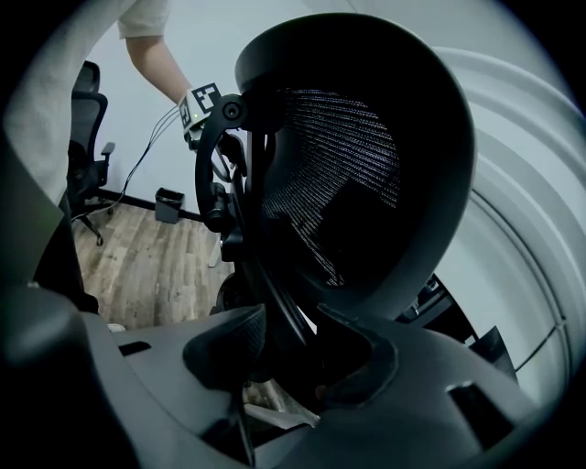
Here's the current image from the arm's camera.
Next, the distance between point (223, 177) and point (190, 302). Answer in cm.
102.9 cm

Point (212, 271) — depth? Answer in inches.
44.4 in

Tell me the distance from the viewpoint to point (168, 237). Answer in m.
1.023 m

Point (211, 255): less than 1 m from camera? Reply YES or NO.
NO

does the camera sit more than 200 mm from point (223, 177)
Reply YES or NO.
YES

